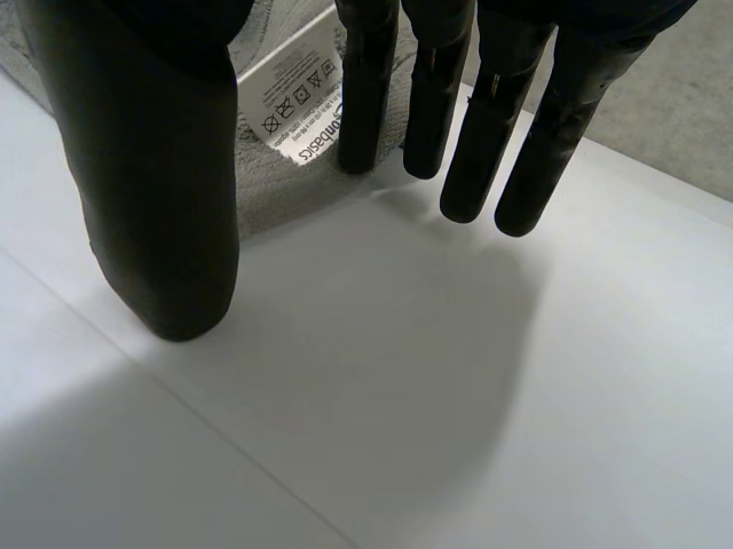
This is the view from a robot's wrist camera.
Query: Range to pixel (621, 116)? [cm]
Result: 48.8 cm
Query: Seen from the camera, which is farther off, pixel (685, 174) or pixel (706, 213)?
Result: pixel (685, 174)
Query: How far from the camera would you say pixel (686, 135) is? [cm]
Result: 46.5 cm
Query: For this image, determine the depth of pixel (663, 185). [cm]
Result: 44.3 cm
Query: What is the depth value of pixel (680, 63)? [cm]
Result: 44.8 cm
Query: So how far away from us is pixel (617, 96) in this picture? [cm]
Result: 48.3 cm
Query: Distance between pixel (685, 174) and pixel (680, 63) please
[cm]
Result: 11.2 cm
